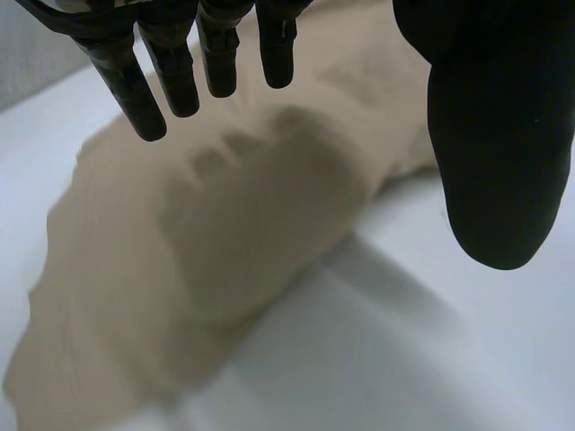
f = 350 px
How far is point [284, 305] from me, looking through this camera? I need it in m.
0.263 meters
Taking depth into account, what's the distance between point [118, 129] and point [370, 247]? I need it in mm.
321 millimeters
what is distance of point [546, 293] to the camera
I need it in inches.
9.9 inches
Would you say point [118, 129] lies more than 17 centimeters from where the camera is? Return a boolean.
True
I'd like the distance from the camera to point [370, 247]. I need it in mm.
284 millimeters
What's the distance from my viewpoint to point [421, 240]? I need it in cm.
28.4 centimeters
